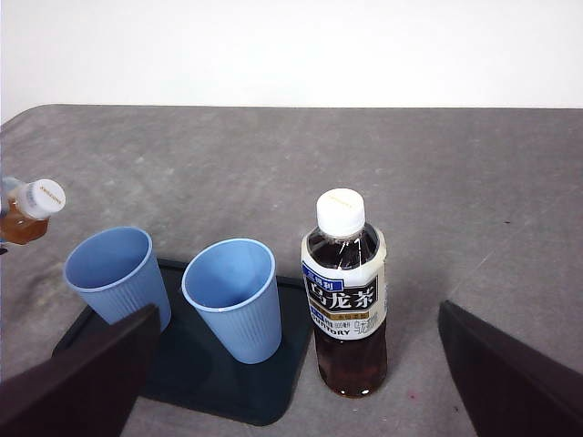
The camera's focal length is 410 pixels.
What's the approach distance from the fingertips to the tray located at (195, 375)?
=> 21.9 centimetres.
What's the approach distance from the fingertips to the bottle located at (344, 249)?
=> 13.9 centimetres.
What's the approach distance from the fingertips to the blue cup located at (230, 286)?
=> 25.6 centimetres.
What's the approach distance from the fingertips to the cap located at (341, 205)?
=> 14.3 centimetres.
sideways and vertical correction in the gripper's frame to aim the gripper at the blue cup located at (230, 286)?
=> Left: 7.0 centimetres and down: 14.2 centimetres.
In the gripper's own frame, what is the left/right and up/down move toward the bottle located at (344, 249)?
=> Right: 3.0 centimetres and down: 4.5 centimetres.
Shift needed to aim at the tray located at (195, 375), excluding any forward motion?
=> Left: 10.3 centimetres and down: 22.1 centimetres.
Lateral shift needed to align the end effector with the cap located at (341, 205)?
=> Right: 2.7 centimetres.
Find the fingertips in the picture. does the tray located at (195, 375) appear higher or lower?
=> Lower.
